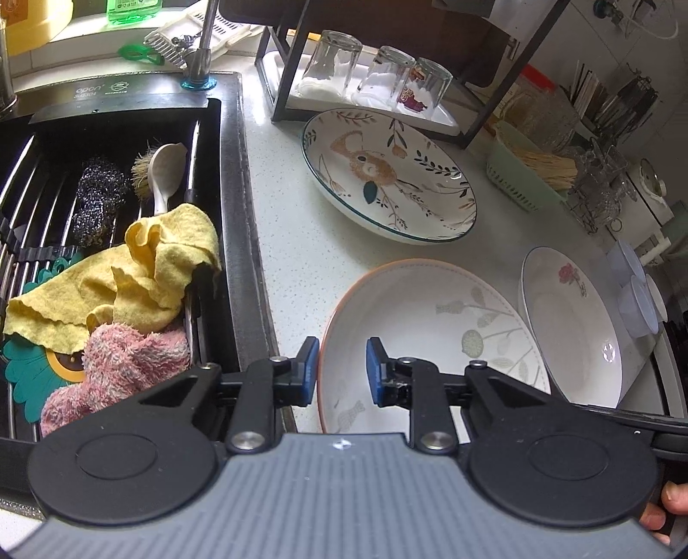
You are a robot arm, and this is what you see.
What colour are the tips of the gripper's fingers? The fingertips are blue.
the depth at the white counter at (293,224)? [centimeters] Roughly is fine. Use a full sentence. The distance between the lens and the white counter at (293,224) is 25 cm.
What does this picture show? It shows a gripper reaching toward a plate on a kitchen counter beside a dark sink.
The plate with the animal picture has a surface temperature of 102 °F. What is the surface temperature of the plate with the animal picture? Its surface temperature is 102 °F.
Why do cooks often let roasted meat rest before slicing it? Resting helps the meat keep more of its juices when it is cut.
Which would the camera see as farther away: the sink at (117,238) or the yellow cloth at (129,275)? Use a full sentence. Between the sink at (117,238) and the yellow cloth at (129,275), the object deeper in the scene is the sink.
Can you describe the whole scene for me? This is a kitchen counter with decorated dishes on it and a dark sink on the left holding cloths and a scrubber. Upside-down glasses stand on a rack at the back, and more kitchenware is crowded along the right. A black gripper is in the foreground, with part of a person's hand at the right edge.
